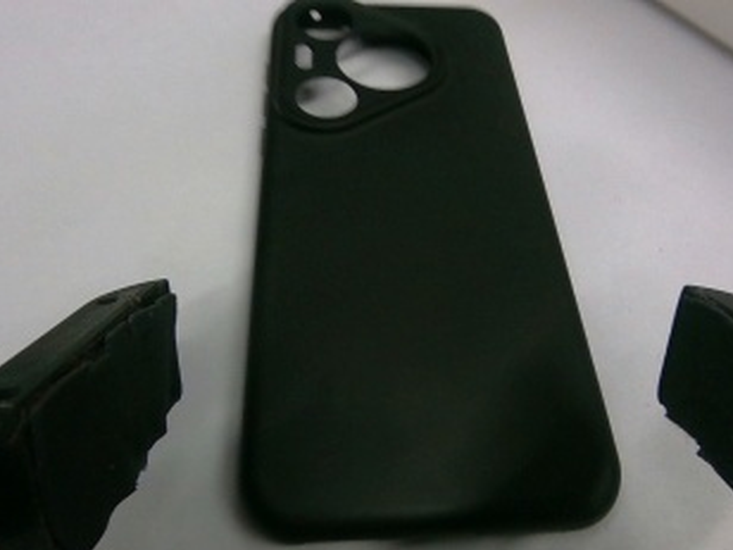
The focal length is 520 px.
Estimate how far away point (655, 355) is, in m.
0.127
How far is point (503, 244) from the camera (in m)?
0.129
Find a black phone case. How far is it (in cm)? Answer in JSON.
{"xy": [424, 429], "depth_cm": 10.5}
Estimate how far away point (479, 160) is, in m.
0.142
